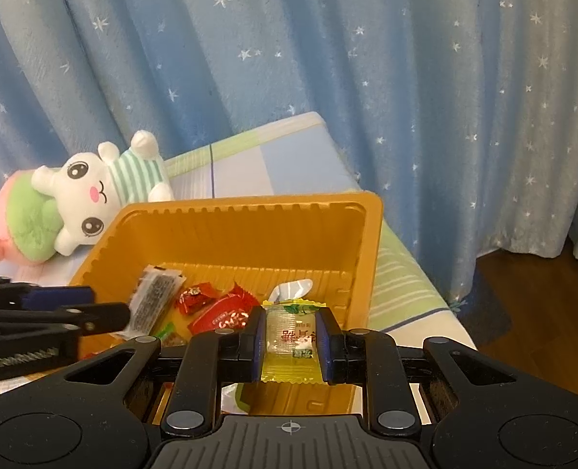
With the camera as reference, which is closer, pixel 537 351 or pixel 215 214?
pixel 215 214

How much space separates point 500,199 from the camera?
983 millimetres

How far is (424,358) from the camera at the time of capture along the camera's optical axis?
8.6cm

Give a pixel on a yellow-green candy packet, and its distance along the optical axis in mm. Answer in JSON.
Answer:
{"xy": [291, 340], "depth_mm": 125}

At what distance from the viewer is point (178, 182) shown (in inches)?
19.94

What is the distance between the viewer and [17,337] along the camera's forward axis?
120 mm

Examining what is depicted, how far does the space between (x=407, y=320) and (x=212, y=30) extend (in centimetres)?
50.8

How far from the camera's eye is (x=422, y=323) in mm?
256

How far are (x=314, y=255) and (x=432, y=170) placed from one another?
59.9 cm

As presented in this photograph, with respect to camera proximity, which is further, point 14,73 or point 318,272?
point 14,73

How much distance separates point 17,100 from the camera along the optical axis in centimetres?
54.0

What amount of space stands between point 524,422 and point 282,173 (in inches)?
16.43

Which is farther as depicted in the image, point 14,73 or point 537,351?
point 537,351

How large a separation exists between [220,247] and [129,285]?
0.109m

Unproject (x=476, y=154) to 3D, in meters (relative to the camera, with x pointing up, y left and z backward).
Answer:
(0.166, -0.389, -0.666)

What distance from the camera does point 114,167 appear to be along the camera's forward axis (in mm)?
424

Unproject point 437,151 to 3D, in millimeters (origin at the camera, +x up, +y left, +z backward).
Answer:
(184, -330, -741)

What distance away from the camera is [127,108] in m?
0.554
